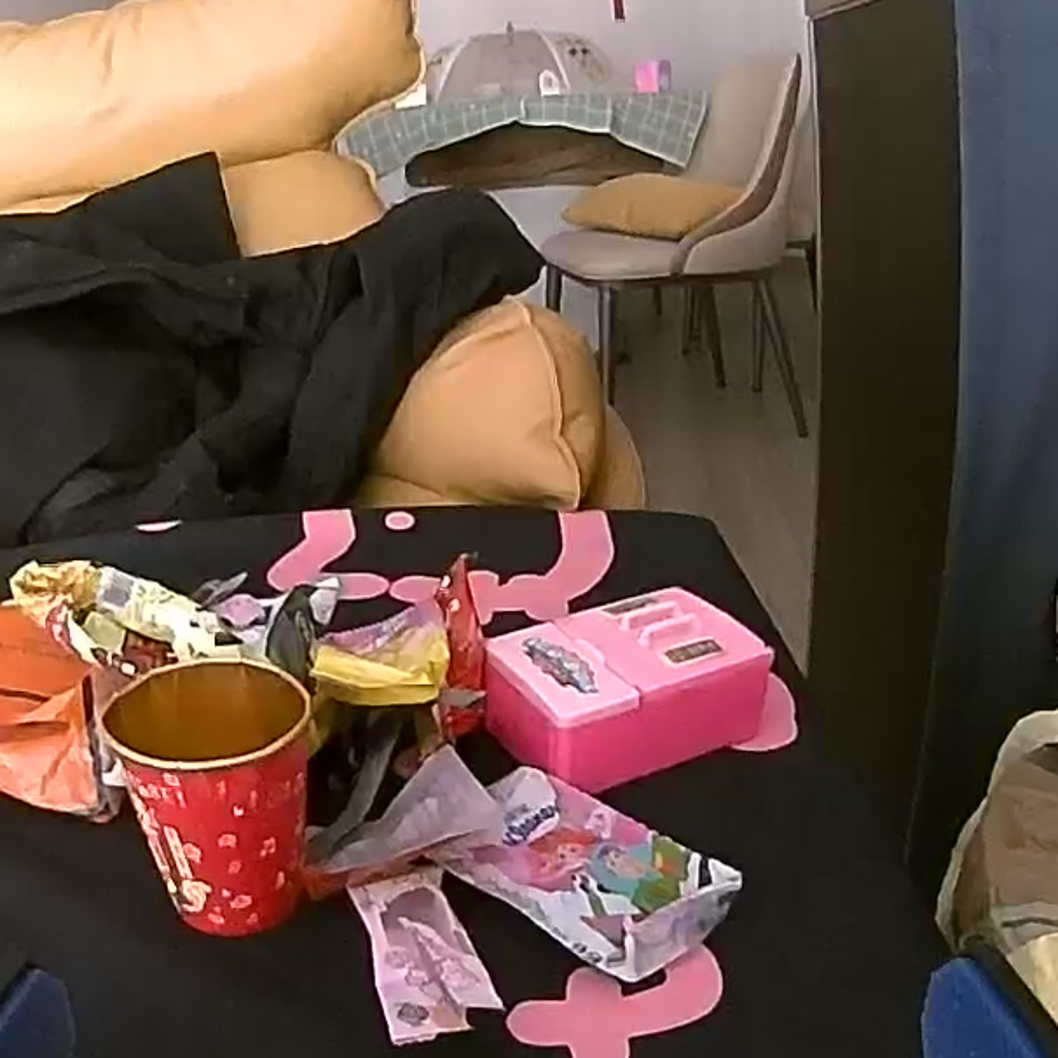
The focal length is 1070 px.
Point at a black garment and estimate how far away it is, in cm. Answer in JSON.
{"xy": [100, 364], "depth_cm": 75.9}
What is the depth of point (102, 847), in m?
0.421
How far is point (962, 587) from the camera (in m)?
0.630
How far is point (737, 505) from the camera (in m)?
2.122
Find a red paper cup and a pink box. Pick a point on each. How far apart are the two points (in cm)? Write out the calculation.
Red paper cup: pixel (187, 772), depth ≈ 33.0 cm
Pink box: pixel (613, 693), depth ≈ 43.2 cm
Offset across the image ≈ 14.7 cm
Depth offset = 43.2 - 33.0 = 10.2 cm
Distance = √(offset across the image² + depth offset²) = √(14.7² + 10.2²) = 17.9 cm
